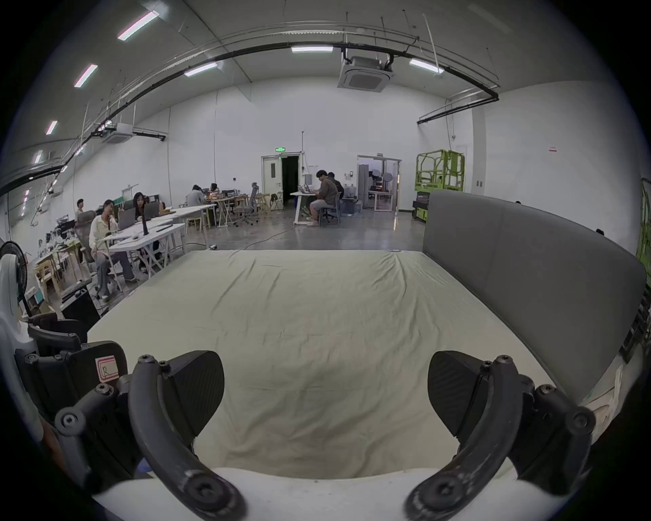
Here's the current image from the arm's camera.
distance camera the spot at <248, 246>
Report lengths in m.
3.206 metres from the camera.
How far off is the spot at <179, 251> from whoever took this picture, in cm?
I'd estimate 292.5 centimetres.
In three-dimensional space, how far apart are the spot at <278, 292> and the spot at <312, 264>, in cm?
I'd say 36.5 centimetres.
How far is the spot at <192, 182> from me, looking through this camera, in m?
Somewhere near 6.284 metres.
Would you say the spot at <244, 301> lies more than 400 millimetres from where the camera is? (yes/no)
yes
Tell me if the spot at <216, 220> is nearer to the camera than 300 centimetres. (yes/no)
no
